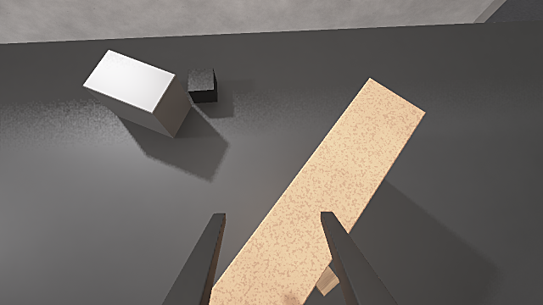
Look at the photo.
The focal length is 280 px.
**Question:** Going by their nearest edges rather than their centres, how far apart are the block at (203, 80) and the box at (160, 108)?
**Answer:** 0.4 cm.

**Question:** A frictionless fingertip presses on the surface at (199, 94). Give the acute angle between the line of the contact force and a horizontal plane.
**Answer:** 2 degrees.

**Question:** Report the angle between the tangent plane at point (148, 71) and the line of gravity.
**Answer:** 90 degrees.

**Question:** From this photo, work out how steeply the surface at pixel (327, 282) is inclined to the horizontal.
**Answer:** 0 degrees.

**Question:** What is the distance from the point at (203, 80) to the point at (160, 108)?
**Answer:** 7.5 cm.

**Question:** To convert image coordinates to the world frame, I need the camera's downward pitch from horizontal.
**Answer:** 72 degrees.

